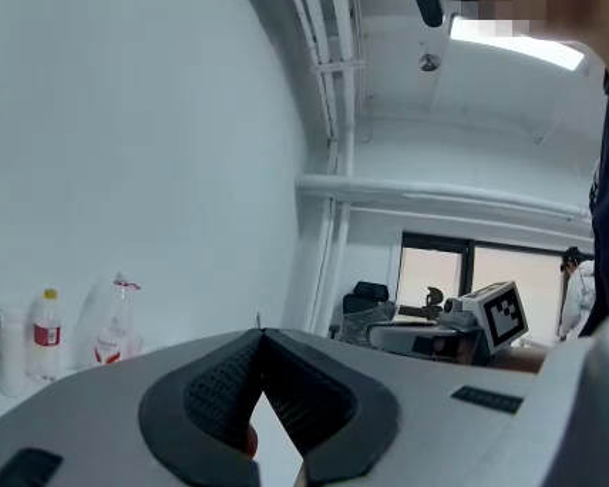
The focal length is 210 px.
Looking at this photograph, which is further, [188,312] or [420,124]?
[420,124]

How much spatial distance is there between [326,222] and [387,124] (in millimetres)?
1445

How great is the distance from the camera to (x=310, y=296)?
2240 mm

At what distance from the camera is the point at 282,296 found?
2198 mm

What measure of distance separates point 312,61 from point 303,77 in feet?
2.259

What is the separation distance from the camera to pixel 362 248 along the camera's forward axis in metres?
2.384

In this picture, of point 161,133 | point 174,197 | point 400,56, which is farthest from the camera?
point 400,56

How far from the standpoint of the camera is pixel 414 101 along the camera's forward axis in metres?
2.285

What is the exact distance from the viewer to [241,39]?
0.842 m

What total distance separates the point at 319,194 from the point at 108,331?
2091 mm

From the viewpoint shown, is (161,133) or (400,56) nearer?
(161,133)

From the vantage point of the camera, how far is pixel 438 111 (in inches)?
91.74

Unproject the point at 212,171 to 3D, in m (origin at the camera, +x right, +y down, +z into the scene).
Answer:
(-0.402, -0.321, 0.859)

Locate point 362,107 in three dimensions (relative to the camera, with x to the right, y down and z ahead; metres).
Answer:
(0.754, -1.616, 2.332)

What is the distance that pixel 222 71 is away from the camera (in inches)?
30.43

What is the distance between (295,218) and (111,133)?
192.2 centimetres

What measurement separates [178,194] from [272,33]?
148.0 cm

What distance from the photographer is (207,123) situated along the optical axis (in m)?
0.758

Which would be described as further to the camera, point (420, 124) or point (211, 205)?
point (420, 124)

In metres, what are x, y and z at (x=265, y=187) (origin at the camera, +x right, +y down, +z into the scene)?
(-0.265, -0.391, 1.435)

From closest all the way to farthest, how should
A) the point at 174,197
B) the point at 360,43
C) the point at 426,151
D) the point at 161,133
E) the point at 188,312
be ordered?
1. the point at 161,133
2. the point at 174,197
3. the point at 188,312
4. the point at 360,43
5. the point at 426,151

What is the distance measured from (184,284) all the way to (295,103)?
73.55 inches

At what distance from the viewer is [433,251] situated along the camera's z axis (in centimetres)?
252.4
